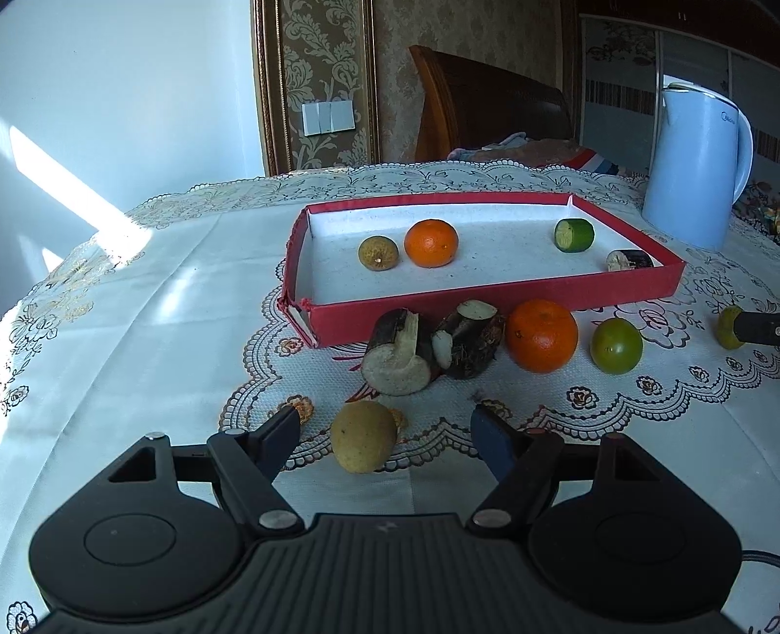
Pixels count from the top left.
If the wrist camera rolled 180 degrees about its lens axis, on which side of the small yellow-brown round fruit at (378, 251) would the orange at (542, 333) appear, right or left?
left
With a depth crop keeping only points closer than some threshold, which of the small yellow-brown round fruit at (378, 251) or the green fruit at (615, 344) could be kept while the other is removed?
the green fruit
Is a rightward move in the image the correct choice for getting from the small yellow-brown round fruit at (378, 251) to the orange at (542, 333)?
yes
If the camera moved only as far as the orange at (542, 333) is away, would it still fall short of the small yellow-brown round fruit at (378, 251)?
yes
